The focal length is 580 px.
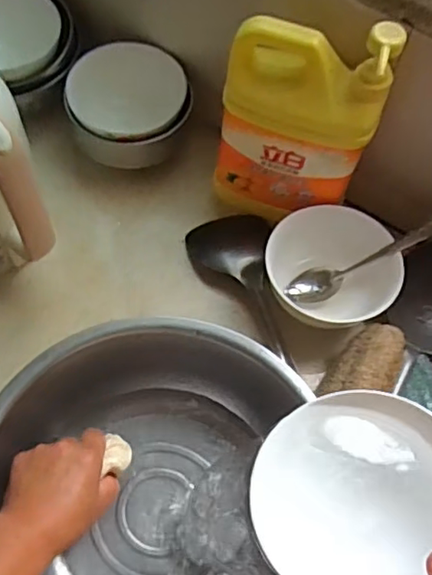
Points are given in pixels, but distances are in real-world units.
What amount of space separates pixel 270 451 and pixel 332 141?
313mm

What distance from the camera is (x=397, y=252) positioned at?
0.61 metres

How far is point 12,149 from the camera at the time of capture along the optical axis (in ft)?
1.52

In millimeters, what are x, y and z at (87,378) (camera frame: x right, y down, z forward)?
(-116, 83, 517)

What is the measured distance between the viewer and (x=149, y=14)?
2.502ft

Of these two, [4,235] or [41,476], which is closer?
[41,476]

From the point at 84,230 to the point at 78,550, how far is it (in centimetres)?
35.2

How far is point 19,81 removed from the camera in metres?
0.69

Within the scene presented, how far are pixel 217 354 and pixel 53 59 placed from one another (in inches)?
16.73

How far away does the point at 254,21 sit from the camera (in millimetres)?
533

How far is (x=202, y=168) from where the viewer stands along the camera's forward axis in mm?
723

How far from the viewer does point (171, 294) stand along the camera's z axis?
2.152 feet

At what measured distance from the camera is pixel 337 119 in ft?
1.80

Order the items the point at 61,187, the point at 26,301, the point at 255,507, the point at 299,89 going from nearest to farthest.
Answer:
the point at 255,507, the point at 299,89, the point at 26,301, the point at 61,187

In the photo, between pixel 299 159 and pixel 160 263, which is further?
pixel 160 263

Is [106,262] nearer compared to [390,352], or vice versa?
[390,352]

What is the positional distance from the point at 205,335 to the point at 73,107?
1.137ft

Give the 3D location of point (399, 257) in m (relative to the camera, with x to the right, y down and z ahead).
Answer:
(0.184, -0.029, 0.605)

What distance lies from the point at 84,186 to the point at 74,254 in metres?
0.09

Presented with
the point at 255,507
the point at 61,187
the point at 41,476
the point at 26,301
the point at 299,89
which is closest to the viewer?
the point at 255,507

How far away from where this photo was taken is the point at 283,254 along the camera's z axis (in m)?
0.62

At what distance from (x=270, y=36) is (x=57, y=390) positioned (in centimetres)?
36.0

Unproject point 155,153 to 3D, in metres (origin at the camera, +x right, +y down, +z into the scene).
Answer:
(-0.075, -0.161, 0.721)
